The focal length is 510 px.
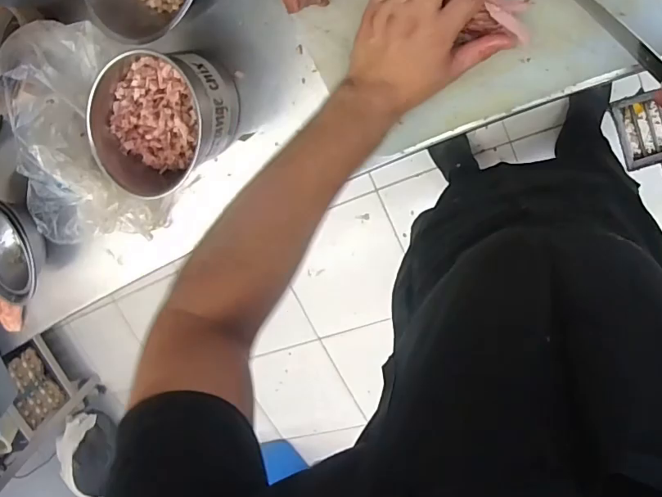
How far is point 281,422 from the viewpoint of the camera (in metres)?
1.931

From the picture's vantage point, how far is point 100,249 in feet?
2.342

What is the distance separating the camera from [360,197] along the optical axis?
1469 millimetres

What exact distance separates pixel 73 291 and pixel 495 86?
0.709m

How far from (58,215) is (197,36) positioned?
0.993 ft

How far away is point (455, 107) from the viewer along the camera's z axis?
0.464 m

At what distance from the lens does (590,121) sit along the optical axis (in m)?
1.084

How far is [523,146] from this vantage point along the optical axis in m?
1.280

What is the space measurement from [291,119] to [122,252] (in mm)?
344

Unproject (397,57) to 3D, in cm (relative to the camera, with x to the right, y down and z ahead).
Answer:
(5.2, -16.1, 40.2)

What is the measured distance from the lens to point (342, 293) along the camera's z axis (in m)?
1.603

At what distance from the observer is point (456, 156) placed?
1.331m

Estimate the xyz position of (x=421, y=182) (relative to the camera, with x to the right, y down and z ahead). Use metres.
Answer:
(0.252, -0.187, 1.388)

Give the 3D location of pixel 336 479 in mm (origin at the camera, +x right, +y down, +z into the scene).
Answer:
(0, 133, 272)

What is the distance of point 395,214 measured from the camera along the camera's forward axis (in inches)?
57.07
